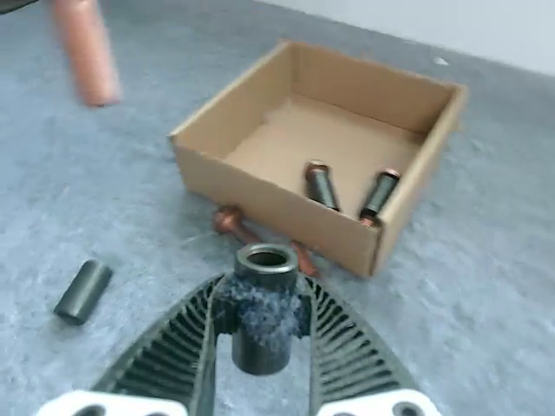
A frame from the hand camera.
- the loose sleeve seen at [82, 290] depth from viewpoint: 22.4 centimetres
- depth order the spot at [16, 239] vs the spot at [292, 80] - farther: The spot at [292, 80]
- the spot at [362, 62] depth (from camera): 31.6 centimetres
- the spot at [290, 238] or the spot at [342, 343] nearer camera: The spot at [342, 343]
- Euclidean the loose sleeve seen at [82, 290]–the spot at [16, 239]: 8.9 centimetres
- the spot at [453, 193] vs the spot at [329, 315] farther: The spot at [453, 193]
